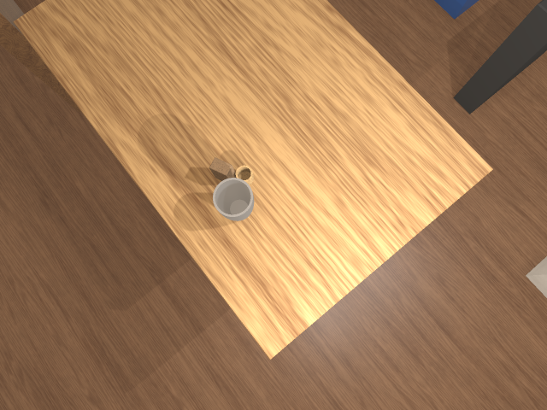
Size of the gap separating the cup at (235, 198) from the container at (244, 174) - 2.1 cm
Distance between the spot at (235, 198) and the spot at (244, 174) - 6.1 cm
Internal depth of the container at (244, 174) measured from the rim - 3.1 cm
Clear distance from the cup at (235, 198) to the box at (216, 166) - 1.9 cm
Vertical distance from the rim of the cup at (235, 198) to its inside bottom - 11.3 cm
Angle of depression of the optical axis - 78 degrees
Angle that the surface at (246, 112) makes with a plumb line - 90 degrees
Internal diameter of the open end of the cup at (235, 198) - 6.9 cm
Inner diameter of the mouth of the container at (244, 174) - 3.0 cm
